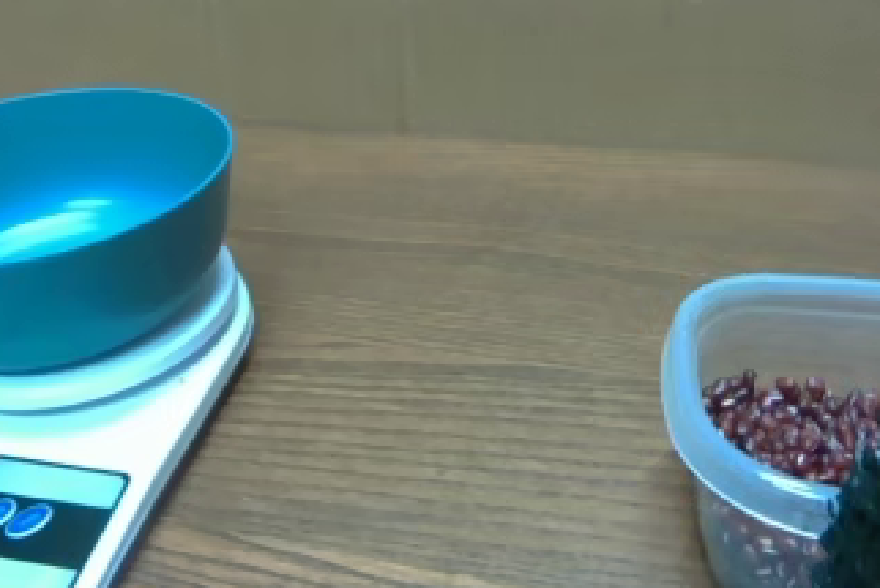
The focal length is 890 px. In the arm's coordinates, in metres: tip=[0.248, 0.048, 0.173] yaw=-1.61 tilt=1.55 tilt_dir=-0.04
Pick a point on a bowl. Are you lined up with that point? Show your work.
Bowl: at (34, 225)
Spot straight below the gripper: below the picture
Gap right in the picture ≈ -0.193 m
Gap up in the picture ≈ 0.314 m
Picture right, in the arm's axes = (cos(yaw), sin(yaw)) = (cos(-1.61), sin(-1.61)) = (-0.039, -0.999)
Picture up, in the arm's axes = (-sin(yaw), cos(yaw)) = (0.999, -0.039)
Move = gap right × picture right + gap up × picture up = -0.193 × (-0.039, -0.999) + 0.314 × (0.999, -0.039) = (0.321, 0.181) m
New position = tip + move = (0.248, 0.048) + (0.321, 0.181) = (0.569, 0.229) m
Distance to move = √(0.321² + 0.181²) = 0.369 m
Lined up (within 0.02 m)? 0.369 ≥ 0.02, so no
